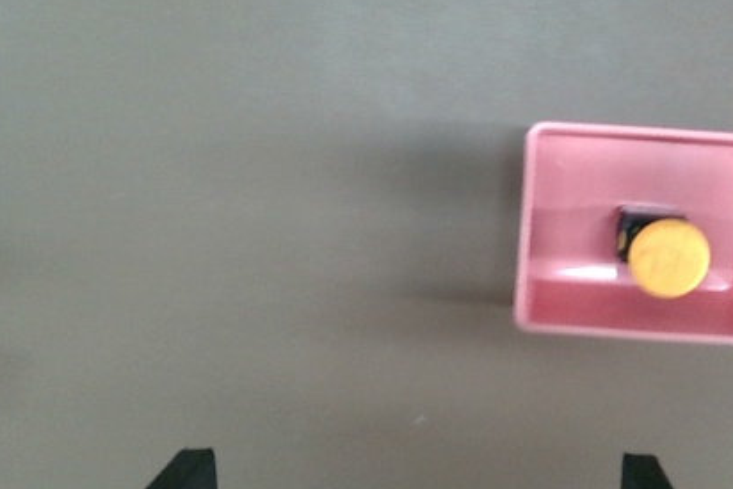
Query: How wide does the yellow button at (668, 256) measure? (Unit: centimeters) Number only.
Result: 4.0
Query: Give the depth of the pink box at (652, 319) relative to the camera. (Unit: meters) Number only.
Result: 0.382
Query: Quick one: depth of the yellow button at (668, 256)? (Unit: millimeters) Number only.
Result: 338
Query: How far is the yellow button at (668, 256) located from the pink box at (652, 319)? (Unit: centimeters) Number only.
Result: 5.7
